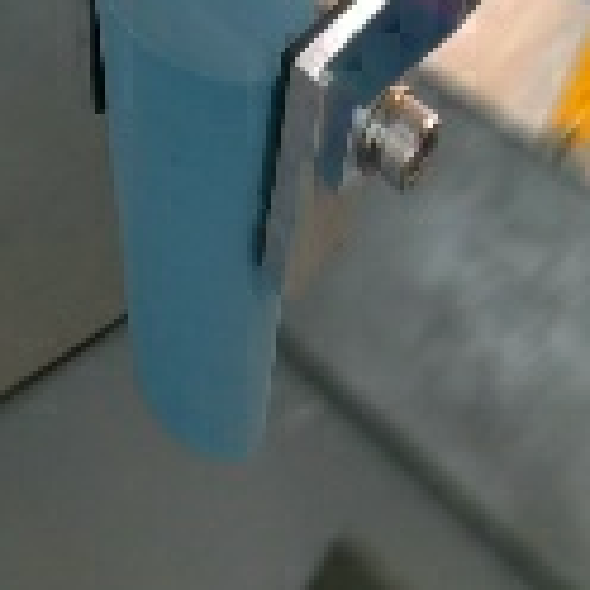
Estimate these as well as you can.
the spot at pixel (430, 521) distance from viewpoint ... 548 mm
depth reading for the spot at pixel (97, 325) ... 537 mm
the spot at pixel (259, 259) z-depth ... 141 mm
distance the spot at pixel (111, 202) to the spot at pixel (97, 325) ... 73 mm
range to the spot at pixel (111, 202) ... 554 mm
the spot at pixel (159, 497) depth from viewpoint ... 475 mm
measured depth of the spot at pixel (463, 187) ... 611 mm
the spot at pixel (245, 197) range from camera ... 128 mm
